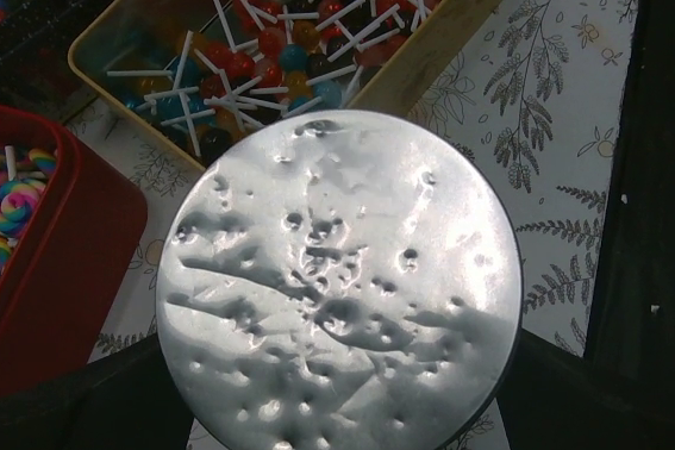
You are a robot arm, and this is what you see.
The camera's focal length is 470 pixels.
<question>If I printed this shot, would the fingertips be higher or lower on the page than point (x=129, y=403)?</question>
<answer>Higher.</answer>
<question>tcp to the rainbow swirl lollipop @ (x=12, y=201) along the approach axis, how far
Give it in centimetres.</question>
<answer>7.0 cm.</answer>
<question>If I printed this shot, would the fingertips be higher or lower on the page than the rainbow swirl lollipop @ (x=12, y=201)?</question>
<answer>Lower.</answer>
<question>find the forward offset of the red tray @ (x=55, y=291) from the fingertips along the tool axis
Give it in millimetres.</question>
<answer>27 mm.</answer>
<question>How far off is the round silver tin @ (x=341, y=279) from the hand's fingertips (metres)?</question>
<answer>0.052 m.</answer>
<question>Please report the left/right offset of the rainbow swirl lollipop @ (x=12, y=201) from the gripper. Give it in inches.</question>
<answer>Left 5.8 in.</answer>
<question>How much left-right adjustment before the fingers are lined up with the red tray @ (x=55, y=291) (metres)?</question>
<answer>Left 0.115 m.</answer>
